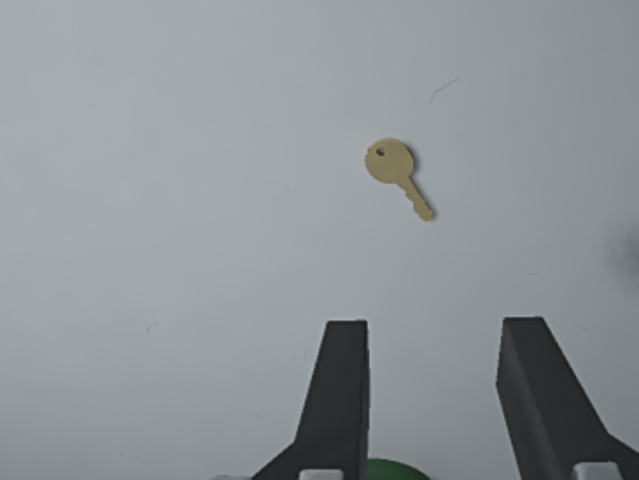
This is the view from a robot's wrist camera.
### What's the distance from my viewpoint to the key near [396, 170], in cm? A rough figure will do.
19

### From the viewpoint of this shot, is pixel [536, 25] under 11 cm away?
no

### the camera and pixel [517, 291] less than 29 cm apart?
yes

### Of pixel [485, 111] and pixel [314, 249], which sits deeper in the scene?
pixel [314, 249]

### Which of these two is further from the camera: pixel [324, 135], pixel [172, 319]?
pixel [172, 319]

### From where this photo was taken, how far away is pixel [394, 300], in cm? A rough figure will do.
25

